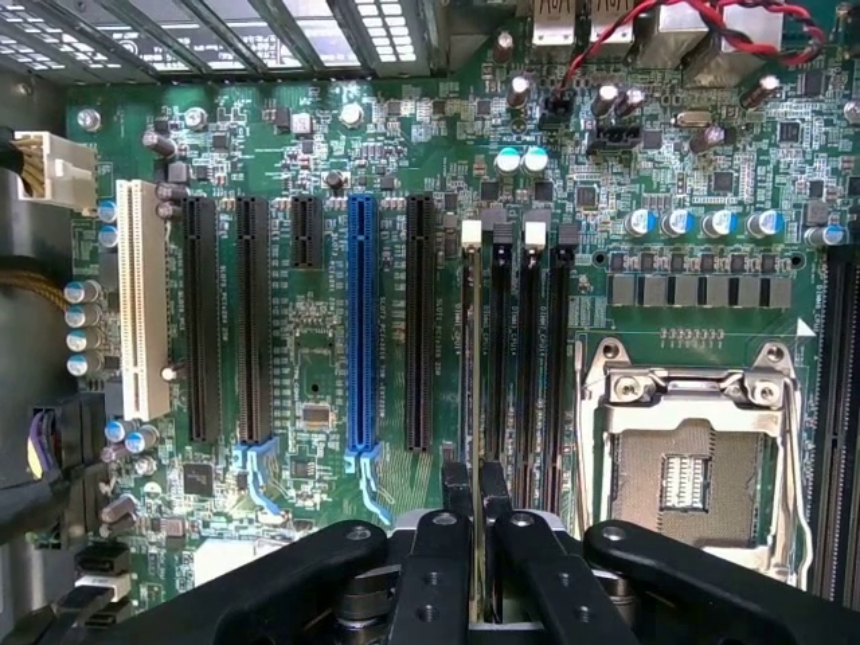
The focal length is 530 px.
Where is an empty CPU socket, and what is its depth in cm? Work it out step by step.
Location: (687, 472)
Edges: (584, 447), (785, 452)
Span in the image = √((785 − 584)² + (452 − 447)²) = 201 px
Real span ≈ 6.7 cm
Distance from the camera = focal length × real span / span in the image = 530 × 6.7 / 201 = 17.7 cm
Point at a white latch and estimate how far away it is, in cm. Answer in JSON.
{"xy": [472, 231], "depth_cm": 17.0}
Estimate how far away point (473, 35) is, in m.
0.182
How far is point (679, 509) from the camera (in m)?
0.187
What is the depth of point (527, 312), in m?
0.185
